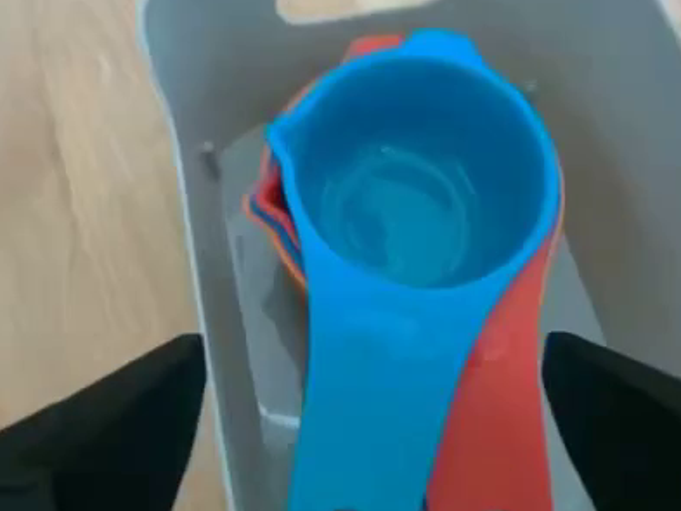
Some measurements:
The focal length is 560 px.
Measured from the fingertips, the light blue cup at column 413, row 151 is 72 millimeters away.
